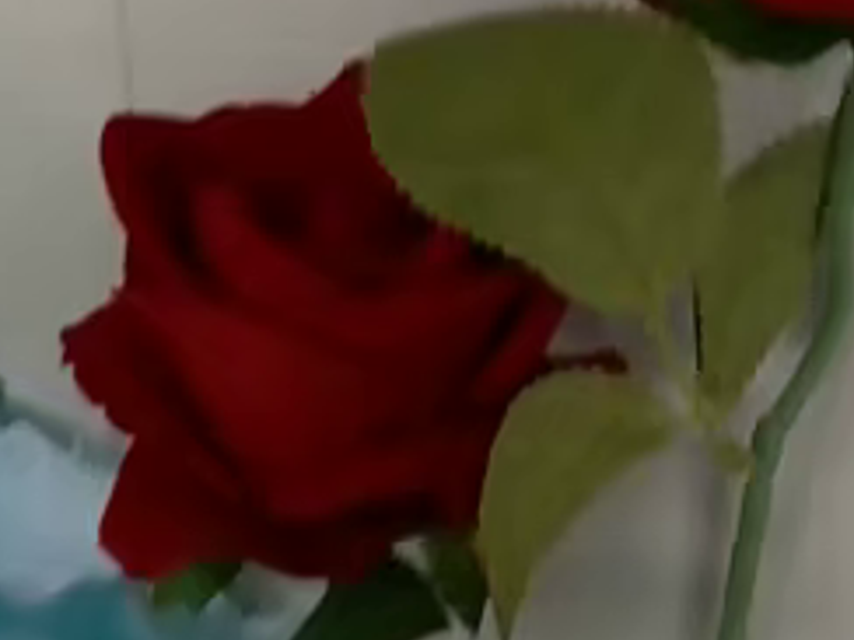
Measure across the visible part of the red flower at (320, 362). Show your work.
Physical span ≈ 7.5 cm
Edges: (269, 105), (363, 575)
Span in pixels = √((363 − 269)² + (575 − 105)²) = 479 px
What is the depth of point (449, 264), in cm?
20.0
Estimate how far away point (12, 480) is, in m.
0.291
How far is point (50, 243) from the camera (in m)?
0.288
